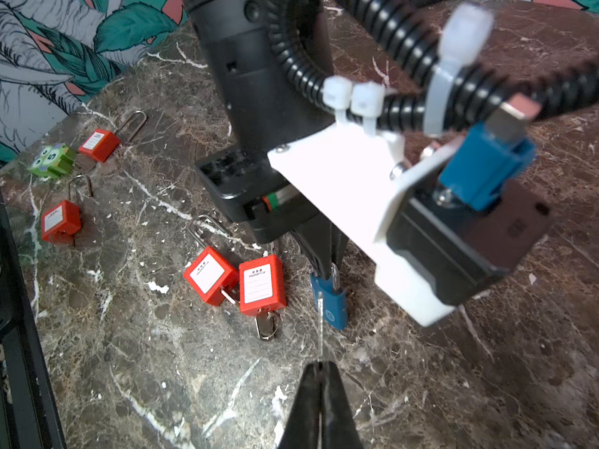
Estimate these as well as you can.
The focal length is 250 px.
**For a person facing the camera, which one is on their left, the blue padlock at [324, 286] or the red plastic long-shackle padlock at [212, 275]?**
the blue padlock

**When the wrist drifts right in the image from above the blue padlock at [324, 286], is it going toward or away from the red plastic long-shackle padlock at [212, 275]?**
away from

